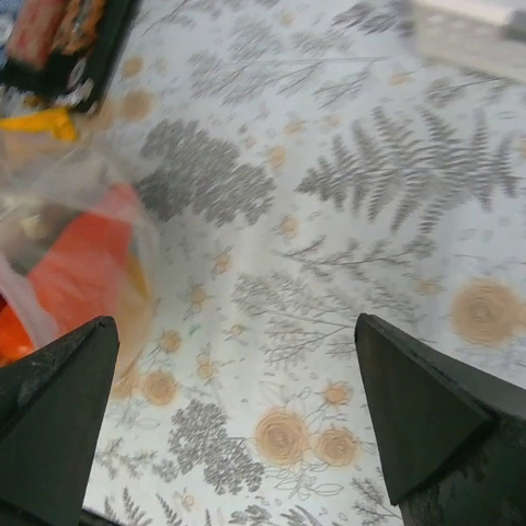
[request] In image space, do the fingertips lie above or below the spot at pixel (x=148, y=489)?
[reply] above
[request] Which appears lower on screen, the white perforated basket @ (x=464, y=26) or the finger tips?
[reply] the finger tips
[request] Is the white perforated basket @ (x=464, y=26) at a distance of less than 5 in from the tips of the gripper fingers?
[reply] no
